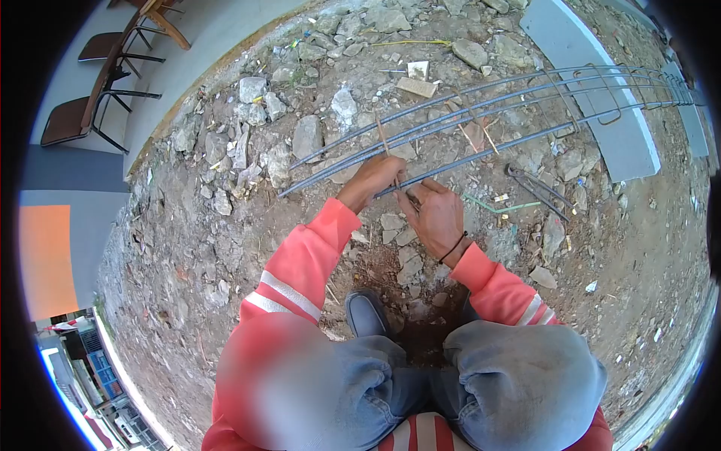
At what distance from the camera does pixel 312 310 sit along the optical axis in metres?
0.294

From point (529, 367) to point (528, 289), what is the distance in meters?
0.240

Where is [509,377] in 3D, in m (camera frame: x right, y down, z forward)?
(0.096, 0.105, 0.115)

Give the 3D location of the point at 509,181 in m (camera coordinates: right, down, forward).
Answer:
(0.341, -0.117, 0.497)

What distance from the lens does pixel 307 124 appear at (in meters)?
0.554

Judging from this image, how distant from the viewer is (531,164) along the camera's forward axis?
1.584 ft

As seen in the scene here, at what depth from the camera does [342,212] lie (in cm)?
32.3

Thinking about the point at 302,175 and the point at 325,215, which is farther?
the point at 302,175

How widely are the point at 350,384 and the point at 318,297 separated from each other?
162mm

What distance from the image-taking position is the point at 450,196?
1.073 ft

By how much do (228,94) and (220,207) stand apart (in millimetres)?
463

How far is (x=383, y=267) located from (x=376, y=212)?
0.132 meters

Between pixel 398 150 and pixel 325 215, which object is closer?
pixel 325 215

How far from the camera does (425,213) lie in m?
0.330

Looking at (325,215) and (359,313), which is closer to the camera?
(325,215)

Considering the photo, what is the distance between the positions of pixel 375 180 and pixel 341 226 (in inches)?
3.28

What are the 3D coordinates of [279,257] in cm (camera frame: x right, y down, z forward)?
(-13.0, 4.1, 30.0)

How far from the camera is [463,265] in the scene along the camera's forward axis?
324mm

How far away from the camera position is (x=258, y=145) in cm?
63.9

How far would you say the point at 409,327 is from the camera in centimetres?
55.7

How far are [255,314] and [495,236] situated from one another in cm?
51.6
